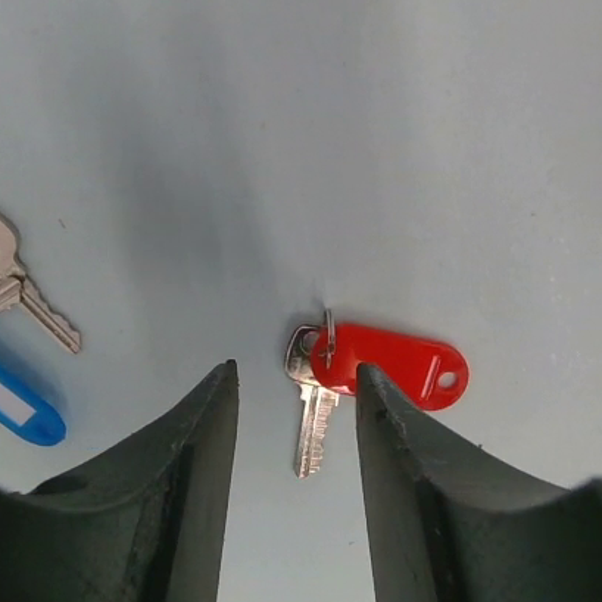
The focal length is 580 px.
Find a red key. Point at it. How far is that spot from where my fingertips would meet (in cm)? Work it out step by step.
Where the fingertips would meet: pixel (293, 379), depth ≈ 14.9 cm
Red key: pixel (429, 368), depth ≈ 17.4 cm
Ahead = object depth − fingertip depth = 17.4 − 14.9 = 2.5 cm
Right of the fingertips ≈ 4.1 cm
Down from the fingertips ≈ 0.0 cm
Distance = √(ahead² + right² + down²) = √(2.5² + 4.1² + 0.0²) = 4.8 cm
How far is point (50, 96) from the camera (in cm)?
15.7
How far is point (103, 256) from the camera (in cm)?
16.9
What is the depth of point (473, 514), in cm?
5.3
